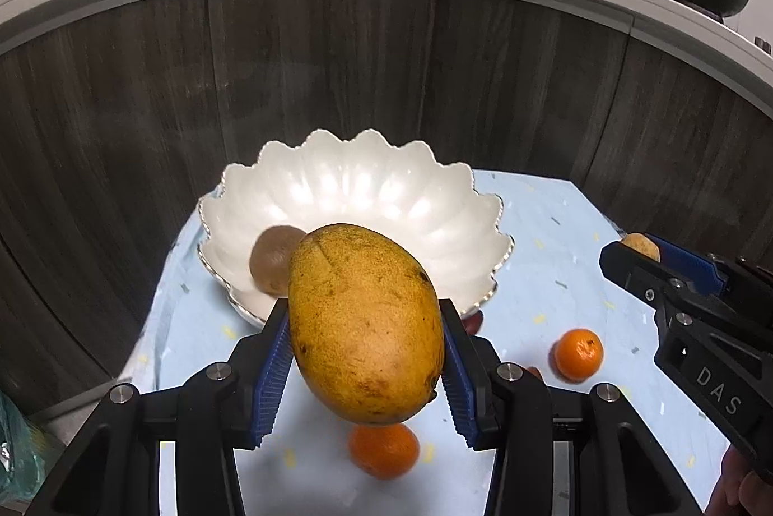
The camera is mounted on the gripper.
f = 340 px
1. Scanning the image like a line of Arabic text, which would you come to first, the orange fruit at pixel (387, 451) or the brown kiwi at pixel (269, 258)?
the orange fruit
2. Reading the picture as a north-up map, is the orange fruit at pixel (387, 451) further north than the yellow-green fruit at pixel (366, 322)?
no
3. Suppose a sound pulse were emitted from the camera. Which would it hit later, the orange fruit at pixel (387, 451) or the brown kiwi?
the brown kiwi
4. If the brown kiwi were pushed to the left in the image, would it end up nearer the photo's centre?
no
5. If someone said the orange fruit at pixel (387, 451) is farther from the camera than the brown kiwi, would they be wrong or right?
wrong
